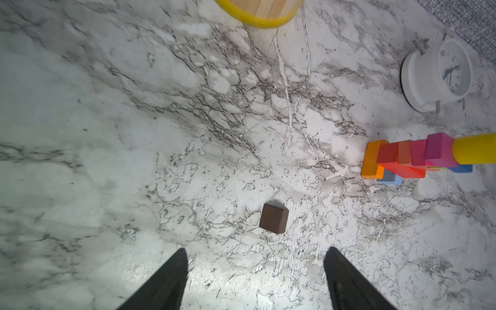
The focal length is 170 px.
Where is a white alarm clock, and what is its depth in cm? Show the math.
Location: (436, 72)
Edge pixels: (427, 49), (446, 102)
Apparent span = sqrt((446 - 427)^2 + (102 - 49)^2) = 56 px
True span: about 9.5 cm
Depth = focal length * true span / apparent span = 170 * 9.5 / 56 = 28.8 cm
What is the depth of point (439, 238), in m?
0.34
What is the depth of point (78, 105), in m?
0.18
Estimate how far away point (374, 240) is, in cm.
28.6
